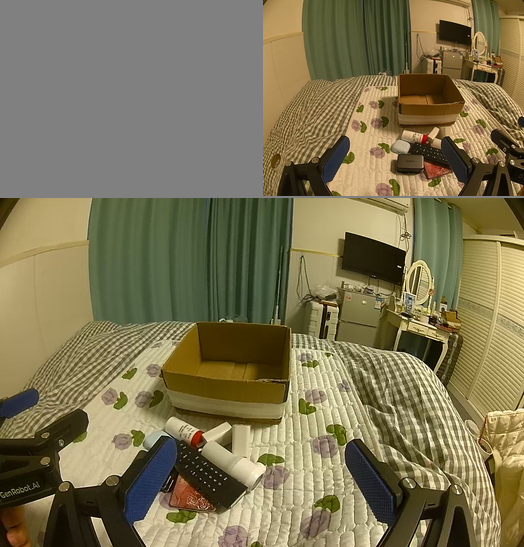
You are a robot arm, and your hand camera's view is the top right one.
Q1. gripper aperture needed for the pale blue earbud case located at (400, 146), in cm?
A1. Around 5.1 cm across.

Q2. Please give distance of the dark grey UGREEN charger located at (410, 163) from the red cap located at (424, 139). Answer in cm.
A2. Best guess: 9.7 cm.

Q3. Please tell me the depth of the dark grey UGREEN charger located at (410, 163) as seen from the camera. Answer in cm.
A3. About 24.2 cm from the camera.

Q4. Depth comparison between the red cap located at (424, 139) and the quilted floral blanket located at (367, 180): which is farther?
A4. The red cap, by depth.

